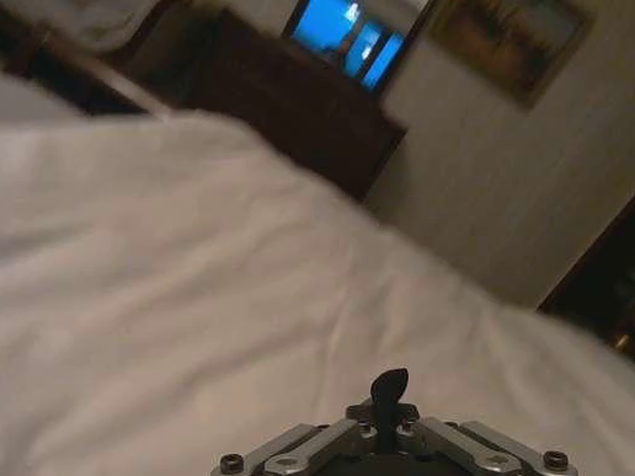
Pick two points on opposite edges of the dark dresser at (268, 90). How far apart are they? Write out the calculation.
Actual size ~ 113.1 cm
Edge pixels: (202, 54), (390, 156)
Apparent size = sqrt((390 - 202)**2 + (156 - 54)**2) = 214 px
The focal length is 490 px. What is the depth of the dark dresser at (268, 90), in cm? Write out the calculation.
Depth = focal length * actual size / apparent size = 490 * 113.1 / 214 = 259.0 cm
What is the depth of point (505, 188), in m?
3.238
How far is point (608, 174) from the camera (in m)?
3.193
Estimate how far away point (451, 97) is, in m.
3.030
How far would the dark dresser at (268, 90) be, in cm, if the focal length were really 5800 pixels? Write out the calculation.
Depth = focal length * actual size / apparent size = 5800 * 113.1 / 214 = 3065.3 cm
